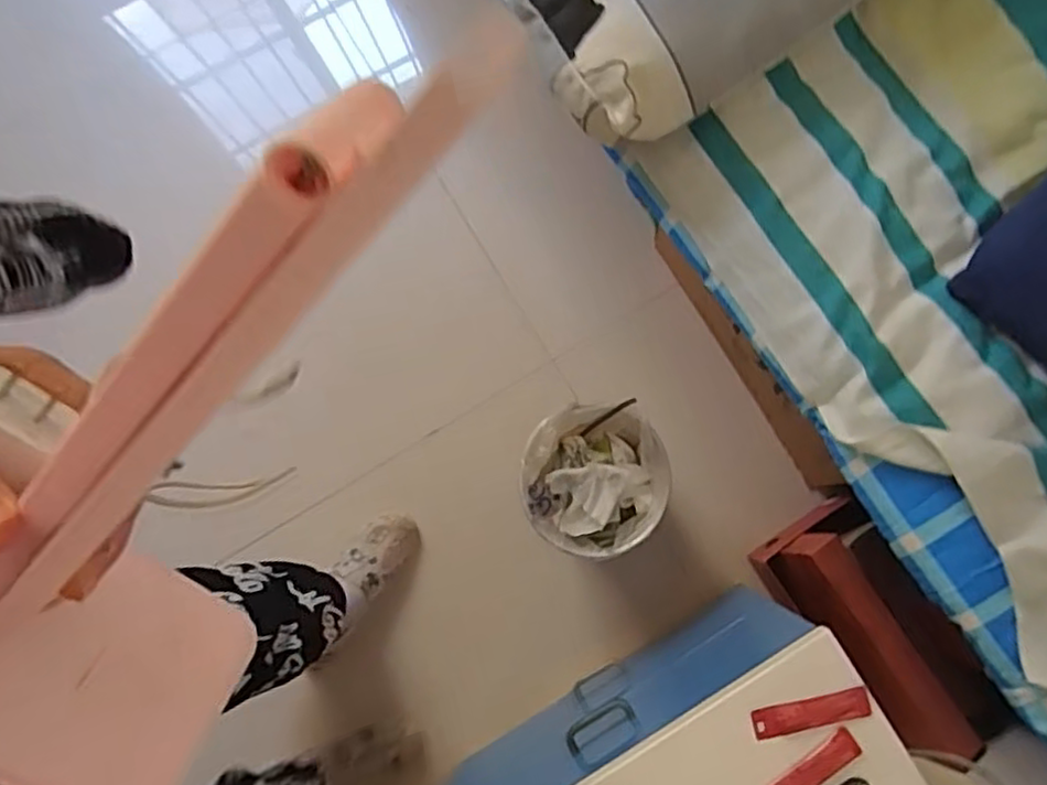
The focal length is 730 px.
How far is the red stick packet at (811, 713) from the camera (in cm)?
59.6
